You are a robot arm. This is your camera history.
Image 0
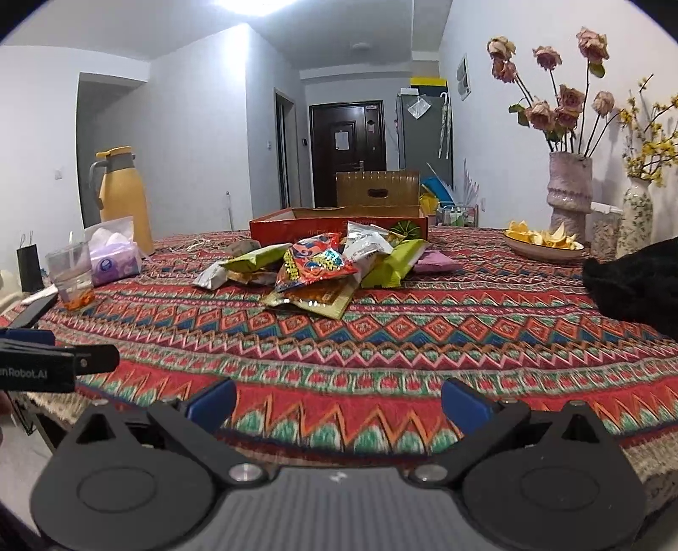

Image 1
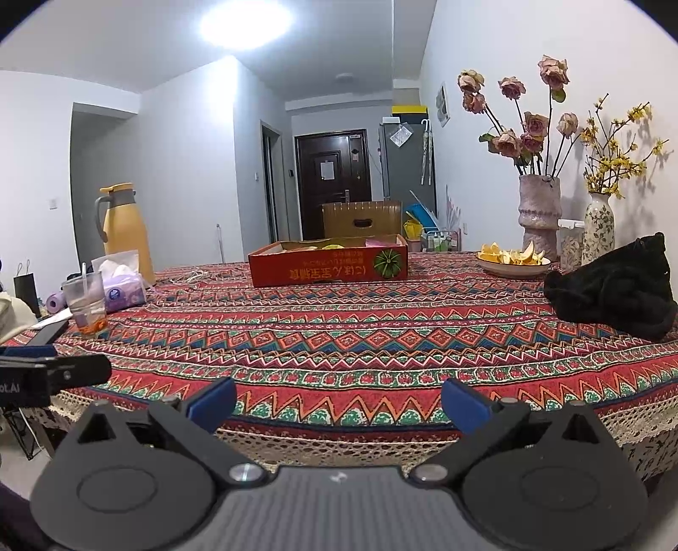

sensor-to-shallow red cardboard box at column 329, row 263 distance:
62 centimetres.
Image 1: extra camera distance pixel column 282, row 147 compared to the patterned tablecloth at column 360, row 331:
381 centimetres.
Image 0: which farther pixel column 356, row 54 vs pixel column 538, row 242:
Pixel column 356, row 54.
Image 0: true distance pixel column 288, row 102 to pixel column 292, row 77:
48 centimetres.
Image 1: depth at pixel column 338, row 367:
31 centimetres.
